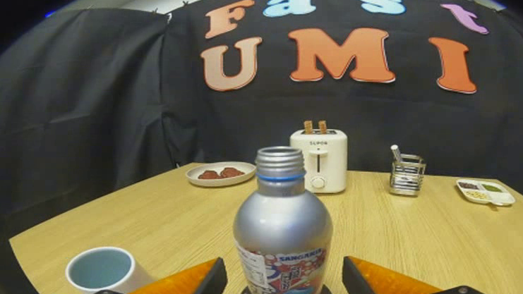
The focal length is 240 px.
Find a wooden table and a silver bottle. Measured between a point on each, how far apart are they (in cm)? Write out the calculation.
Wooden table: pixel (440, 244), depth ≈ 25.2 cm
Silver bottle: pixel (282, 237), depth ≈ 11.6 cm
Gap across the image ≈ 21.3 cm
Depth gap = 25.2 - 11.6 = 13.6 cm
Distance = √(gap across the image² + depth gap²) = √(21.3² + 13.6²) = 25.3 cm
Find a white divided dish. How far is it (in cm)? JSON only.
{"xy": [485, 191], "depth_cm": 38.8}
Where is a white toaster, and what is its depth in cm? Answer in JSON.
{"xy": [318, 161], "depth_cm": 45.9}
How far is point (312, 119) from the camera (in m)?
0.77
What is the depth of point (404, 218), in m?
0.34
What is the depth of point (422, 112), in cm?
60.7
